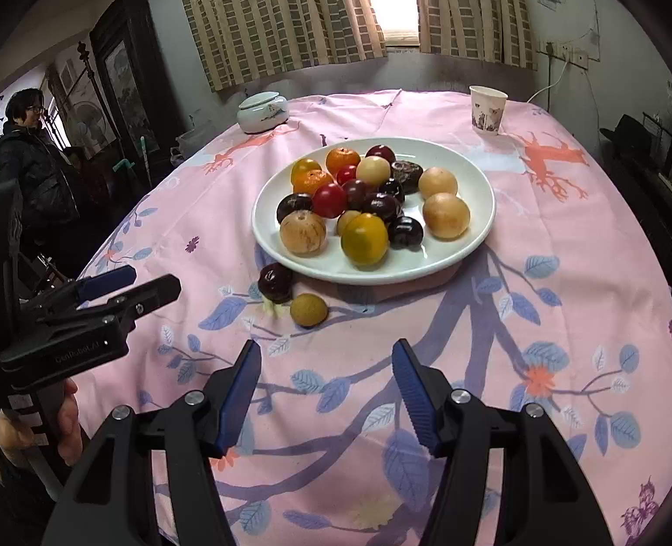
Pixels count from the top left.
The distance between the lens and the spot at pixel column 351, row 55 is 81.0 centimeters.
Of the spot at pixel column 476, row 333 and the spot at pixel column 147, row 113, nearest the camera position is the spot at pixel column 476, row 333.
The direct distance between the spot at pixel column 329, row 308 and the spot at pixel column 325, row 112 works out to 54.0 centimeters.
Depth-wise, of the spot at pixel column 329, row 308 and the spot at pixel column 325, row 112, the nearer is the spot at pixel column 329, row 308.
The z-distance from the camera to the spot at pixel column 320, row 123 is 51.9 centimeters.
